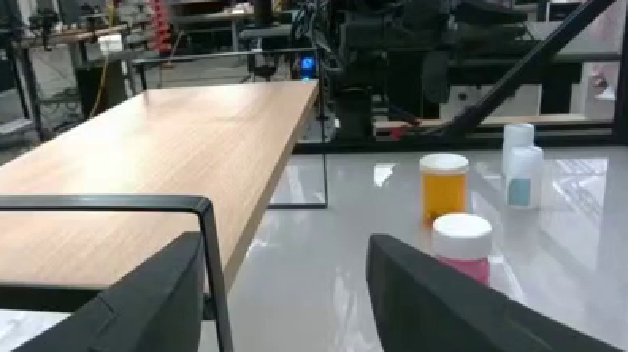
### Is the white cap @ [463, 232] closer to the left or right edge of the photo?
right

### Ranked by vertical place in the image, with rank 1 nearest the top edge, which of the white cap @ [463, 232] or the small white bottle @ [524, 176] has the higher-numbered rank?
the white cap

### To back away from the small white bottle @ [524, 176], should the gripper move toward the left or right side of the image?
left

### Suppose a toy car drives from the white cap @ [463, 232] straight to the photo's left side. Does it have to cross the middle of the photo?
yes

